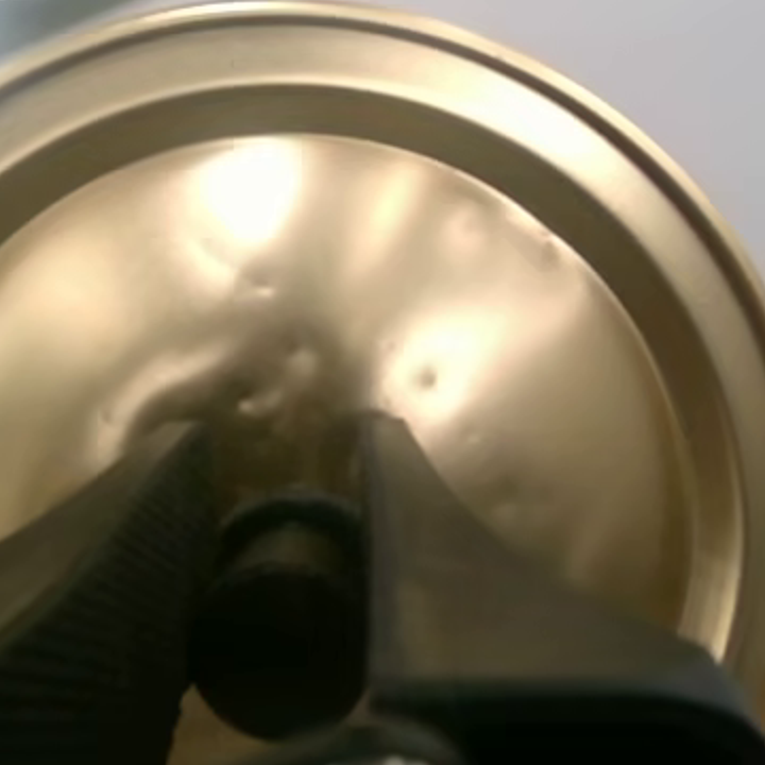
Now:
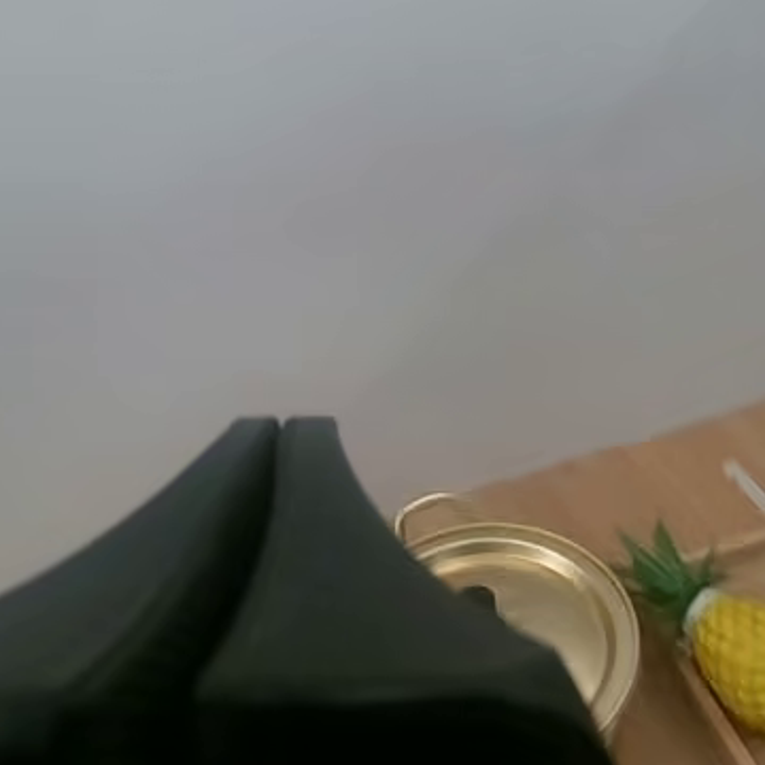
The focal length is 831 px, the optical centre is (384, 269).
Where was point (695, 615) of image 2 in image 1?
out of view
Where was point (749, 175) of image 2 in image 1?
out of view
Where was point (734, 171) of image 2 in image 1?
out of view
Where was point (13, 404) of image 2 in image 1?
out of view
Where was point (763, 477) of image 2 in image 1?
out of view
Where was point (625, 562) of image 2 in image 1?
out of view
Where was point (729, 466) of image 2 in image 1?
out of view
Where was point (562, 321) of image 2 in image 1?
out of view
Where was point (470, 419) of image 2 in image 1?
out of view
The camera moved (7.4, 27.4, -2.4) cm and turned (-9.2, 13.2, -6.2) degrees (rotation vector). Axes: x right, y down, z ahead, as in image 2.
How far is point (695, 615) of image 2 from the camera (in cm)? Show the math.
Match in image 1: out of view, so can't triangulate
Depth by eye: about 46.3 cm
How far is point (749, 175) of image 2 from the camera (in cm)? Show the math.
Match in image 1: out of view, so can't triangulate
Depth by eye: about 61.4 cm
